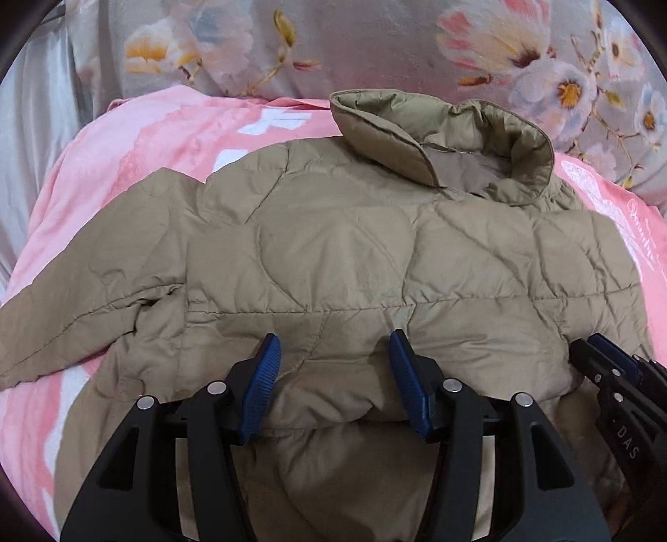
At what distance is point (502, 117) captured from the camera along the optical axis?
0.653 feet

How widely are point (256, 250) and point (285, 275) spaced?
0.093ft

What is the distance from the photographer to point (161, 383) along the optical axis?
0.325 ft

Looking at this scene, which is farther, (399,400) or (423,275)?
(423,275)

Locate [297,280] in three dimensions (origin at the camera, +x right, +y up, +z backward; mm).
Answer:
(-20, -6, -137)

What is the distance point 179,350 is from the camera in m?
0.11

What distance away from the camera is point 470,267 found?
0.14m

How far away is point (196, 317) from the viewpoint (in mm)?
124

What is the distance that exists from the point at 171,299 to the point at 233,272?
43 millimetres

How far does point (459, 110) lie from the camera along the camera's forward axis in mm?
233

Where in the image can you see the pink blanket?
[137,146]

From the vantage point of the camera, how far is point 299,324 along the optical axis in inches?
4.82

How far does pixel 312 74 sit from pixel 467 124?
0.848 feet

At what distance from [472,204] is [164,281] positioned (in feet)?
0.72

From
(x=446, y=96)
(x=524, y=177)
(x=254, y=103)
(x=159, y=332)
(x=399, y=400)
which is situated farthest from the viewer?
(x=254, y=103)

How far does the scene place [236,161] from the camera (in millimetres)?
239

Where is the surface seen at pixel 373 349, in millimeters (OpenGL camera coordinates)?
(18, -36, -113)

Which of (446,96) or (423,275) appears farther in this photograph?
(446,96)
